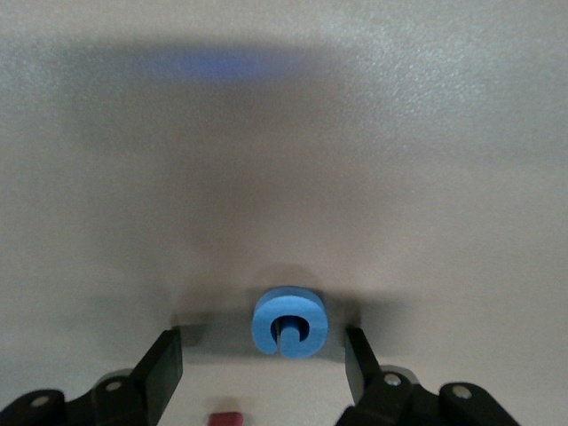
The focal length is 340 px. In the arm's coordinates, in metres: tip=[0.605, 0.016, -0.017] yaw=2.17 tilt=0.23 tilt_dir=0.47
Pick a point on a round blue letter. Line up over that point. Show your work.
Round blue letter: at (290, 322)
Where the gripper would land: (263, 339)
Offset right in the picture ≈ 0.014 m
Offset up in the picture ≈ 0.024 m
Picture right, in the arm's axes = (cos(yaw), sin(yaw)) = (cos(2.17), sin(2.17)) = (-0.564, 0.826)
Picture up, in the arm's axes = (-sin(yaw), cos(yaw)) = (-0.826, -0.564)
Move = offset right × picture right + offset up × picture up = 0.014 × (-0.564, 0.826) + 0.024 × (-0.826, -0.564) = (-0.028, -0.002) m
Goal = tip + move = (0.605, 0.016) + (-0.028, -0.002) = (0.577, 0.014) m
Distance to move = √((-0.028)² + (-0.002)²) = 0.028 m
Already lined up (within 0.02 m)? 0.028 ≥ 0.02, so no
